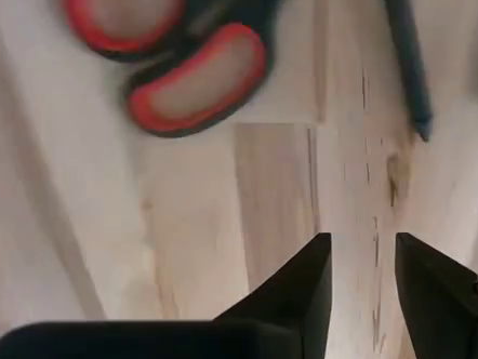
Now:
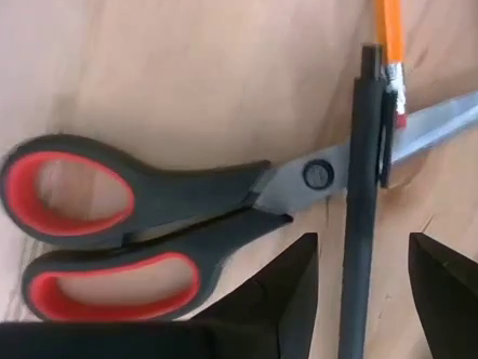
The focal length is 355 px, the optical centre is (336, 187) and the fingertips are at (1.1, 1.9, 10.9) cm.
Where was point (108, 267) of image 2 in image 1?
[183, 65]
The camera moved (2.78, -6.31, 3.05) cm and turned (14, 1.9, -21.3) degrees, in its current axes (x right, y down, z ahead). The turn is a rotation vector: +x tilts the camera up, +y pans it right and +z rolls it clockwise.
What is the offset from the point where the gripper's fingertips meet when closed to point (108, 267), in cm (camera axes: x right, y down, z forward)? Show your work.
Match in image 1: (183, 65)
Lens distortion: small
Without the rotation = (183, 65) rotated by (-14, -1.9, 21.3) degrees = (217, 108)
Shift in y = 108 - 267 = -159 px
Pixels from centre = 108 - 187 = -79 px
Depth = (focal length * move down - pixels from centre * move ahead) / shift = (355 * (-6.31) - (-79) * 3.05) / (-159) = (-2240.05 - (-240.95)) / (-159) = -1999.1 / (-159) = 12.6 cm
Right of the camera = (x - centre x) * depth / focal length = (108 - 336) * 12.6 / 355 = -8.1 cm
Down from the camera = (y - centre y) * depth / focal length = (267 - 187) * 12.6 / 355 = 2.8 cm
From the fingertips = (right, down, depth) - fingertips = (-8.1, 2.8, 12.6) - (1.1, 1.9, 10.9) = (-9.2, 0.9, 1.7) cm
Is that point where the fingertips would close? no
